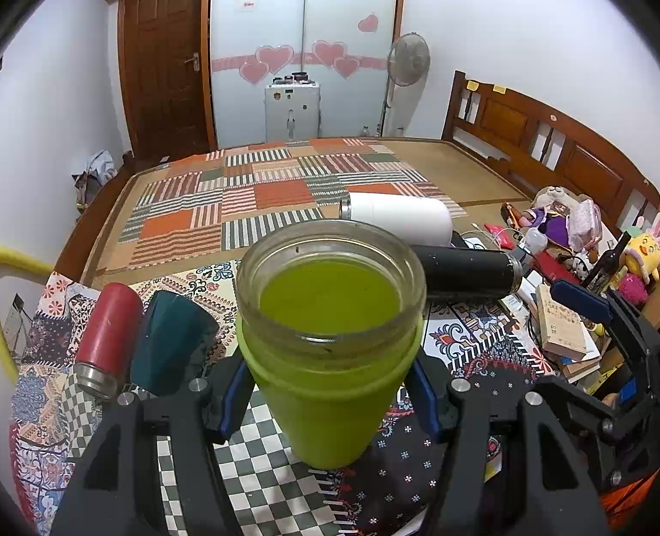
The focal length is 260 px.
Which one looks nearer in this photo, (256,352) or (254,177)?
(256,352)

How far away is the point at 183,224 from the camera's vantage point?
698 millimetres

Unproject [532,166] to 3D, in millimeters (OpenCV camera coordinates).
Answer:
(1036, -518, 975)

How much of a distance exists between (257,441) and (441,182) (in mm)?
1101

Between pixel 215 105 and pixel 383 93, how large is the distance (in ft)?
4.572

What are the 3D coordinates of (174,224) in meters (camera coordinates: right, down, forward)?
(-0.471, -0.131, 0.695)

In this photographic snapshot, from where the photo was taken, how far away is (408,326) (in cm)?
6.6

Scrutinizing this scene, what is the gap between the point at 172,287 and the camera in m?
0.300

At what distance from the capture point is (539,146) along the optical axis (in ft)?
2.969

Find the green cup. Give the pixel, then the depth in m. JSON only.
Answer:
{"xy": [330, 345], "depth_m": 0.060}

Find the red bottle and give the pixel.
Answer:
[107, 337]

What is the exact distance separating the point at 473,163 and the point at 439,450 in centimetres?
150.8

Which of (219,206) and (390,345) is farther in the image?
(219,206)

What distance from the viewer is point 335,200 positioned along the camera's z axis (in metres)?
0.811

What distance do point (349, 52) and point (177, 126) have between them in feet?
5.645

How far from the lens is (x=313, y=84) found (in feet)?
4.685

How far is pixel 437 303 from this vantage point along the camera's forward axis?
296 mm

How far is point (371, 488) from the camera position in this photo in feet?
0.494

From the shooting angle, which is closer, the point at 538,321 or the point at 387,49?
the point at 538,321
